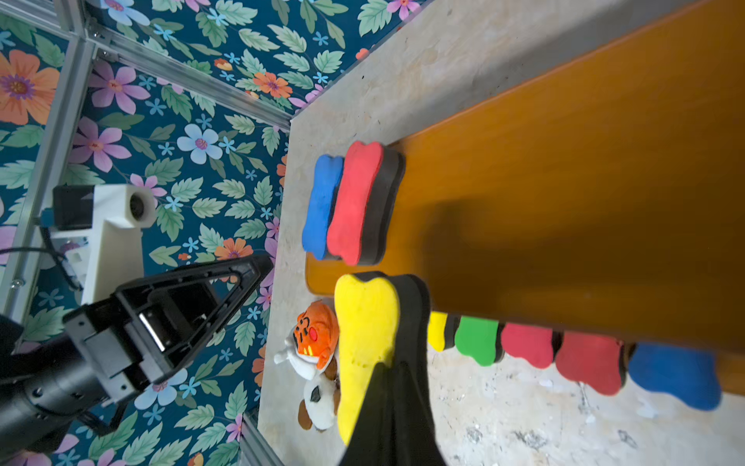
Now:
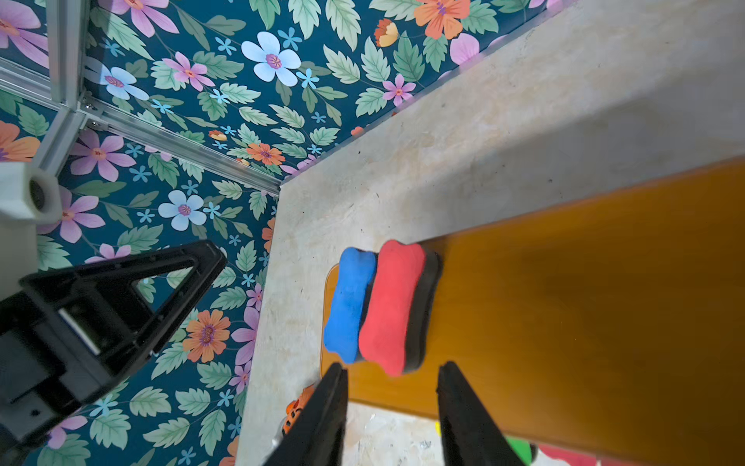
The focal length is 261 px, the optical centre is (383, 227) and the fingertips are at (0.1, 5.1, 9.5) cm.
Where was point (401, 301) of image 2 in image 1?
[360, 197]
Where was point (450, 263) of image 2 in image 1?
[411, 163]
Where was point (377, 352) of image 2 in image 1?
[340, 246]
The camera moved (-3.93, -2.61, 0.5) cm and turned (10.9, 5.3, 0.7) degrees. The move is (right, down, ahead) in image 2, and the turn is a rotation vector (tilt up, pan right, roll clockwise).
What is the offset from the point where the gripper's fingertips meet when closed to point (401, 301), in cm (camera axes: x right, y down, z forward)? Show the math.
In image 1: (360, 197)
Lens distortion: small
Corrected for the turn = (360, 197) rotated by (-10.9, -5.3, -0.7) degrees = (335, 247)
Shift in x = 335 - 401 = -66 px
Pixels from centre = 335 - 383 = -48 px
Depth = (focal length * move right - pixels from centre * move ahead) / shift = (261 * (-3.93) - (-48) * 0.5) / (-66) = (-1025.73 - (-24)) / (-66) = -1001.73 / (-66) = 15.2 cm
Right of the camera: about 1.1 cm
Down from the camera: about 4.1 cm
Offset = (right, down, depth) - fingertips = (1.1, 4.1, 15.2) - (0.1, 5.1, 9.5) = (1.0, -1.0, 5.7) cm
Between the fingers? no
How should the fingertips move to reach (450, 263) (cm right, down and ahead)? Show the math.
In image 1: (411, 163)
Lens distortion: small
Corrected for the turn = (411, 163) rotated by (-10.9, -5.3, -0.7) degrees = (386, 214)
Shift in x = 386 - 450 = -64 px
Pixels from centre = 386 - 383 = 3 px
Depth = (focal length * move right - pixels from centre * move ahead) / shift = (261 * (-3.93) - 3 * 0.5) / (-64) = (-1025.73 - 1.5) / (-64) = -1027.23 / (-64) = 16.1 cm
Right of the camera = (x - centre x) * depth / focal length = (450 - 383) * 16.1 / 261 = 4.1 cm
Down from the camera = (y - centre y) * depth / focal length = (263 - 227) * 16.1 / 261 = 2.2 cm
Offset = (right, down, depth) - fingertips = (4.1, 2.2, 16.1) - (0.1, 5.1, 9.5) = (4.0, -2.9, 6.6) cm
Between the fingers? no
